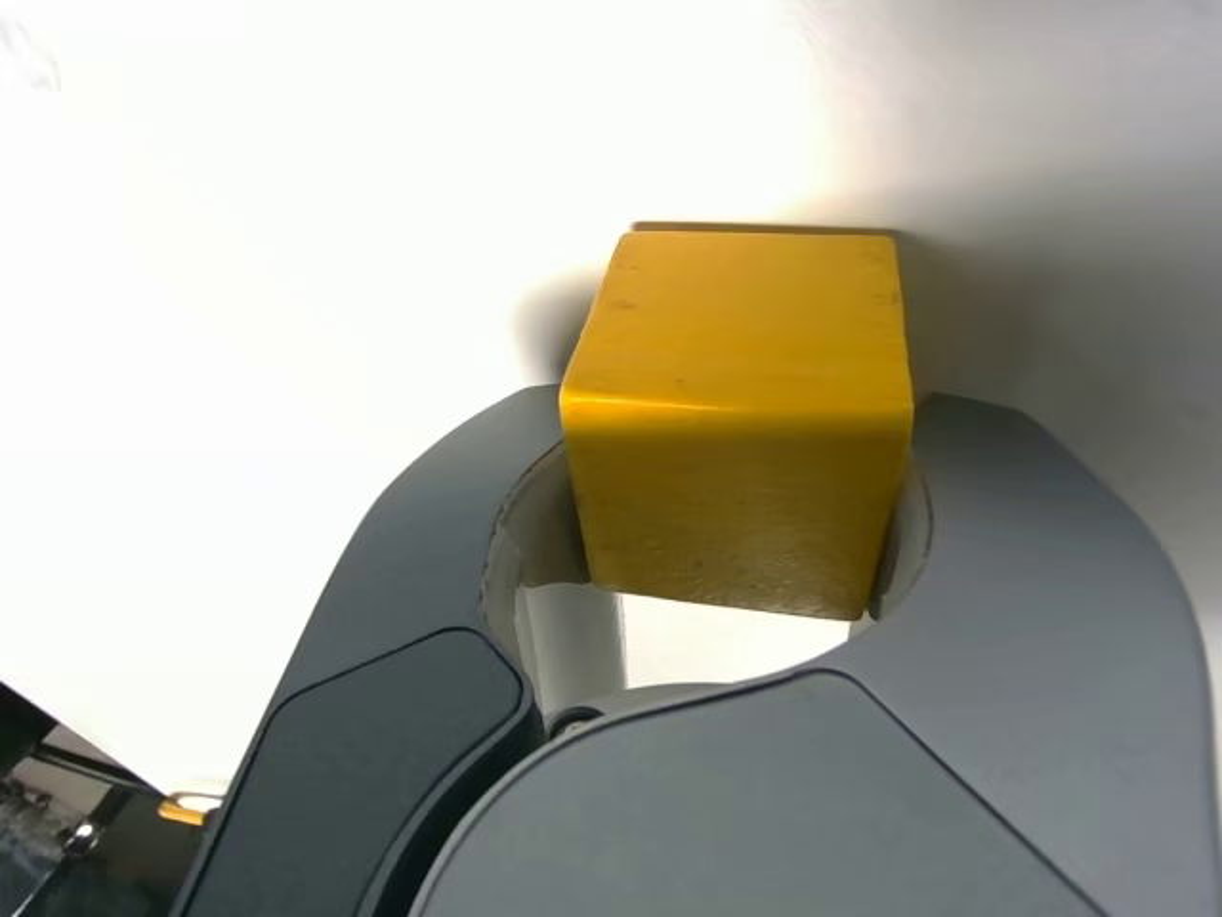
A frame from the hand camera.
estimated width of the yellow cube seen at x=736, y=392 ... 4 cm
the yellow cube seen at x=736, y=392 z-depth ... 9 cm
